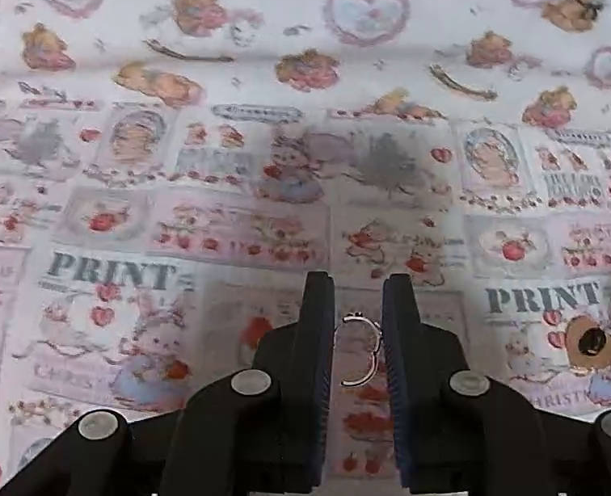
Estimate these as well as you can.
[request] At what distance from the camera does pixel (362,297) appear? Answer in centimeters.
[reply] 18.9 cm
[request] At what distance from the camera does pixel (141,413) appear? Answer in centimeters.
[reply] 15.9 cm
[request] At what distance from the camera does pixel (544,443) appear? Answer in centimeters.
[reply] 6.7 cm
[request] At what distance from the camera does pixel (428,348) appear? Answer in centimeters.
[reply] 9.3 cm
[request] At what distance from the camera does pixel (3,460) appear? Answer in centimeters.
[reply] 14.5 cm
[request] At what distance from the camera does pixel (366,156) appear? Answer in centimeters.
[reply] 22.9 cm
